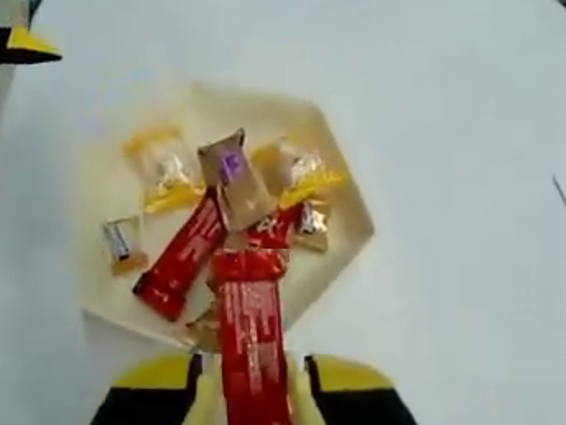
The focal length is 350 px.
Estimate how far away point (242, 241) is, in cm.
22.9
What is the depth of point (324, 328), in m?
0.22
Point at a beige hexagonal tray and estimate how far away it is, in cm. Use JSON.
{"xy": [206, 112], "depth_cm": 28.8}
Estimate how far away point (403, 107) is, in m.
0.31
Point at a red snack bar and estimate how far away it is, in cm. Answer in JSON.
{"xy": [162, 287], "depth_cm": 21.4}
